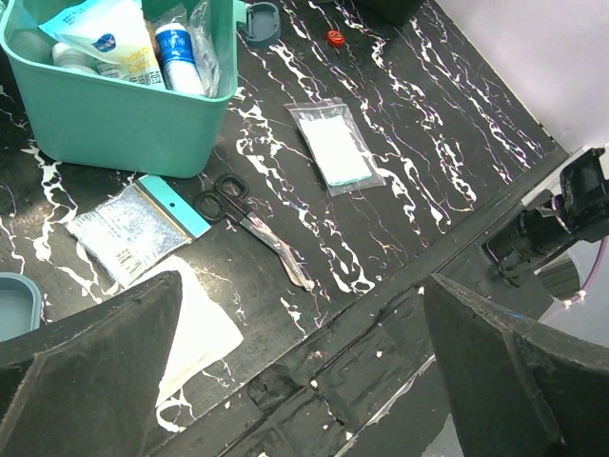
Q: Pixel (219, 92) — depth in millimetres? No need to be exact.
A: The estimated depth of pixel (219, 92) from the camera is 360 millimetres.
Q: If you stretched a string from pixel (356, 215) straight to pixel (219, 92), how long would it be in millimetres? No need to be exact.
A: Taking depth into account, pixel (356, 215) and pixel (219, 92) are 204 millimetres apart.
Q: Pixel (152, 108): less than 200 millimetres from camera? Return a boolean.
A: False
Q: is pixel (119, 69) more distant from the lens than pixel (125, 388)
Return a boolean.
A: True
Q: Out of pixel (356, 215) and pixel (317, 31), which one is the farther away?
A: Ranking pixel (356, 215) and pixel (317, 31) by depth, the farther comes out as pixel (317, 31).
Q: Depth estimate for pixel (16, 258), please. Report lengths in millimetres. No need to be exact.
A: From the viewpoint of this photo, pixel (16, 258) is 324 millimetres away.
